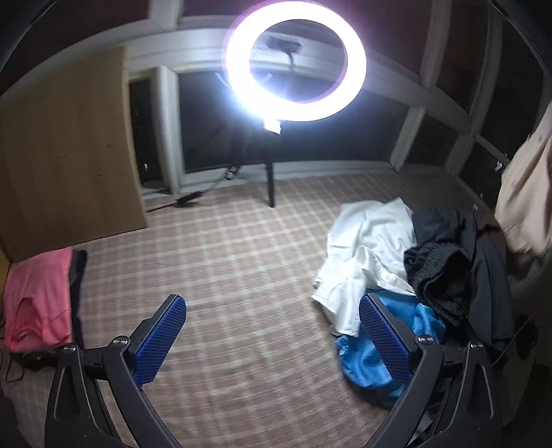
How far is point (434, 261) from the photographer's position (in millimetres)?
308

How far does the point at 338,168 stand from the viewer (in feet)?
2.217

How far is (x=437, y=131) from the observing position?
0.718 meters

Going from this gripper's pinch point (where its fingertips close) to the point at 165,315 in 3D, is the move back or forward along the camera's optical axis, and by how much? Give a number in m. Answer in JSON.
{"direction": "back", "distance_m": 0.047}

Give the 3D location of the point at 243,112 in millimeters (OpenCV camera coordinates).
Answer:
(-73, -291, 452)

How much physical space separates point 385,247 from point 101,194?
60.2 centimetres

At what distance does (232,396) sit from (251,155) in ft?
1.810

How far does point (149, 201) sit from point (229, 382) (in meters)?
0.449

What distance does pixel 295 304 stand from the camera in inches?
13.57

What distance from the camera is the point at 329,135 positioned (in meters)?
0.594

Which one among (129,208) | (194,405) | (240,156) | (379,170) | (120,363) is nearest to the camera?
(120,363)

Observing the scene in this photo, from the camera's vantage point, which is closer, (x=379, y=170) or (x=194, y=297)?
(x=194, y=297)

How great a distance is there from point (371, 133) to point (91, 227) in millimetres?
882

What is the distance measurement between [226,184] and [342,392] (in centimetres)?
53.4

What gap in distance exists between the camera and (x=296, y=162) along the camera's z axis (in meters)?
0.626

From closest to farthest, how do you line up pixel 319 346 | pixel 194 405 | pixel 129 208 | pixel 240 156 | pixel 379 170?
pixel 194 405, pixel 319 346, pixel 129 208, pixel 240 156, pixel 379 170

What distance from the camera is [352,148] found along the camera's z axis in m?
0.663

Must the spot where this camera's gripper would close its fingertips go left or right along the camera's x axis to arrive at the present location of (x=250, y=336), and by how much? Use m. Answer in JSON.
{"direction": "left", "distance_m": 0.035}

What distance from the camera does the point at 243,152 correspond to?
539 millimetres

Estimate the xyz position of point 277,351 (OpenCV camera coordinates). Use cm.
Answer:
(0.7, 18.0, 28.5)

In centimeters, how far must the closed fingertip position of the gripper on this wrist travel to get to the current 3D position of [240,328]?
21.4

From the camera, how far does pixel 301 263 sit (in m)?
0.404

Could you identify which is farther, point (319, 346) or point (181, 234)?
point (181, 234)

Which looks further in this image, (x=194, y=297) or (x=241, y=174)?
(x=241, y=174)

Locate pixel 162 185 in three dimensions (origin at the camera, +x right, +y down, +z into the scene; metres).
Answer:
(-0.291, -0.124, 0.494)

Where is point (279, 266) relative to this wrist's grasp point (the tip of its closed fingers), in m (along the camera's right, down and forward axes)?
(0.012, 0.029, 0.262)

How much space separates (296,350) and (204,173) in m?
0.478
